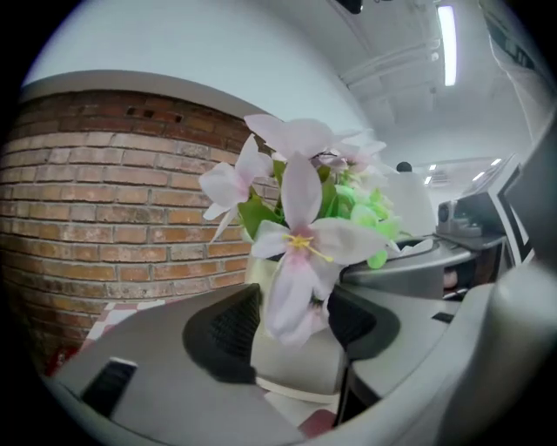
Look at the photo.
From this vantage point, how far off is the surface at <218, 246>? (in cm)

The surface at <218, 246> sits about 42.7 centimeters away.

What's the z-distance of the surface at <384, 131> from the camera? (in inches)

The surface at <384, 131> sits about 82.3 inches away.

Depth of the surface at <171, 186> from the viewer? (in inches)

About 12.8 inches from the camera.

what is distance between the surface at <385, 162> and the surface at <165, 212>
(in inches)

My estimate is 124.1 inches.

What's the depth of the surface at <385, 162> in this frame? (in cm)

209.1 centimeters, roughly.

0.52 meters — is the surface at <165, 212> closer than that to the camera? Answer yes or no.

yes

